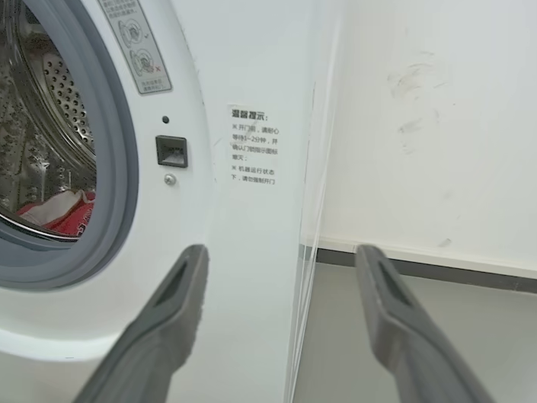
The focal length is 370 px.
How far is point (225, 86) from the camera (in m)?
0.22
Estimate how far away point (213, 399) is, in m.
0.39
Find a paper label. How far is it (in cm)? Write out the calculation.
Pixel: (256, 151)
Edge pixels: (253, 108), (256, 186)
Apparent size = sqrt((256 - 253)^2 + (186 - 108)^2) = 78 px
Actual size: about 5.0 cm
Distance = focal length * actual size / apparent size = 370 * 5.0 / 78 = 23.7 cm
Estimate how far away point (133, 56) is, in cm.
24.5
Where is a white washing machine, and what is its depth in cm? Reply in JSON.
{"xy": [62, 121], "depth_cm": 65.9}
